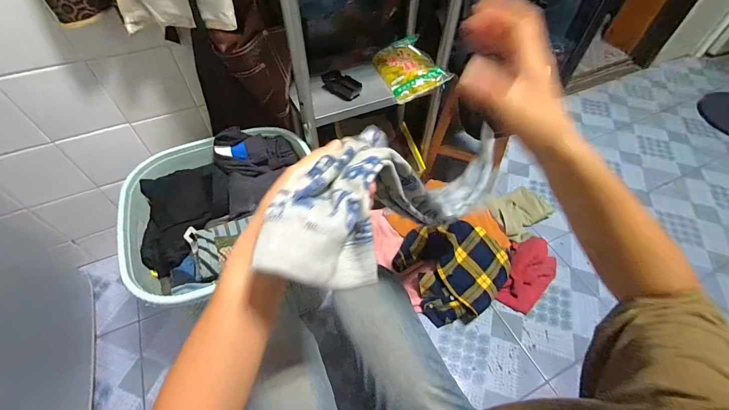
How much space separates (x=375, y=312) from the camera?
1.571ft

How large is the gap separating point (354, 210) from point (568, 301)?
930 millimetres

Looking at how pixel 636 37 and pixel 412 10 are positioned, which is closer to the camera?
pixel 412 10

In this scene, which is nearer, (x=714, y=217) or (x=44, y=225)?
(x=44, y=225)

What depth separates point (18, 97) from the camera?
0.626m

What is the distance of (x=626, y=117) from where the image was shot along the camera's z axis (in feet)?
4.565

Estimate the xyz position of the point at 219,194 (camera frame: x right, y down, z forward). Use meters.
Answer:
(-0.341, -0.025, 0.756)

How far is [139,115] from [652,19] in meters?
2.073

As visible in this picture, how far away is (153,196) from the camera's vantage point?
73.9 cm

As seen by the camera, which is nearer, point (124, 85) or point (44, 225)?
point (124, 85)

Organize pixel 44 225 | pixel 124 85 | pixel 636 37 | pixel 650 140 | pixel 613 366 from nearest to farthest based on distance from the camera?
pixel 613 366, pixel 124 85, pixel 44 225, pixel 650 140, pixel 636 37

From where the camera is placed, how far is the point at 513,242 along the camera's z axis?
3.366 feet

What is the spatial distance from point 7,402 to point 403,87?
108.4 centimetres

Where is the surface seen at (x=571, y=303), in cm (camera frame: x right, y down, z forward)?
(59.5, 28.4, 93.1)

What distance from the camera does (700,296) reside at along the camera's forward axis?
0.993 feet

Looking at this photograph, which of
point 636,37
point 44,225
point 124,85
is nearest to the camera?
point 124,85

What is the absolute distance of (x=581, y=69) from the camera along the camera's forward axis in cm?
161.1

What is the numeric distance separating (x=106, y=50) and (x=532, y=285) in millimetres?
1162

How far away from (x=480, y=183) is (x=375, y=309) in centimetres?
28.9

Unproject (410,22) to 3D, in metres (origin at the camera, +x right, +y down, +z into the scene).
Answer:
(0.120, -0.473, 0.837)

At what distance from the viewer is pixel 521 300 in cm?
91.7

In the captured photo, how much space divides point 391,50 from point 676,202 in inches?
46.25

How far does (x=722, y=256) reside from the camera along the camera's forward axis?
105.0cm
